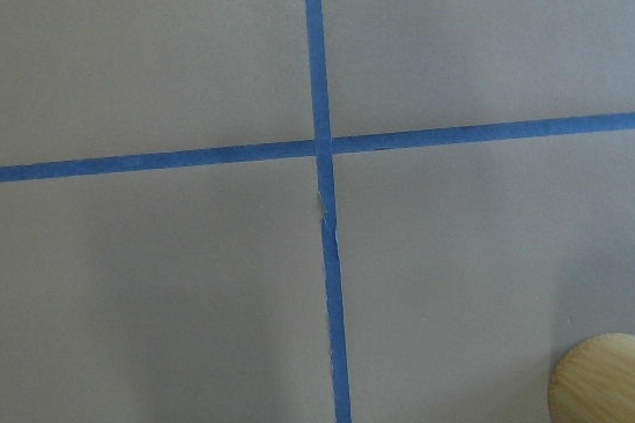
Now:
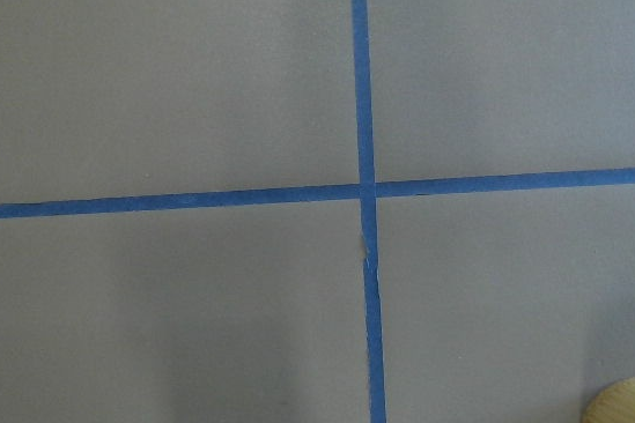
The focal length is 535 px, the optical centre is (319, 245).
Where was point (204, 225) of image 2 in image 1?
[151, 189]
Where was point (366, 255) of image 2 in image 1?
[323, 215]
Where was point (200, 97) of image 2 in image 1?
[143, 51]
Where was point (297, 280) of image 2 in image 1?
[252, 243]
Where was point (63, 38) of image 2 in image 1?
out of view
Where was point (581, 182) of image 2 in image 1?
[547, 131]
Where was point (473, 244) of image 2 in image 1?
[436, 200]
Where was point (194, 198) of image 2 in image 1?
[140, 159]
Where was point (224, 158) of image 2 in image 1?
[171, 116]
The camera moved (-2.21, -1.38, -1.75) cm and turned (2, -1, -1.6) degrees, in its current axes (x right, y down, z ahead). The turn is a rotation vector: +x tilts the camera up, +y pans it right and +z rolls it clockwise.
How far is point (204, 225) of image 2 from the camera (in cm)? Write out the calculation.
Match in image 1: (151, 189)
Lens distortion: small
With the camera's turn undone = (151, 189) rotated by (-2, 1, 1.6) degrees = (163, 204)
Disparity in x = 163 − 204 = -41 px
Pixels from centre = 163 − 319 = -156 px
Depth = (focal length × move right − pixels from centre × move ahead) / disparity = (535 × (-2.21) − (-156) × (-1.75)) / (-41) = (-1182.35 − 273) / (-41) = -1455.35 / (-41) = 35.5 cm
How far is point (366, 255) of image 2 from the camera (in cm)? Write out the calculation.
Match in image 1: (323, 215)
Lens distortion: small
With the camera's turn undone = (323, 215) rotated by (-2, 1, 1.6) degrees = (333, 234)
Disparity in x = 333 − 366 = -33 px
Pixels from centre = 333 − 319 = 14 px
Depth = (focal length × move right − pixels from centre × move ahead) / disparity = (535 × (-2.21) − 14 × (-1.75)) / (-33) = (-1182.35 − (-24.5)) / (-33) = -1157.85 / (-33) = 35.1 cm
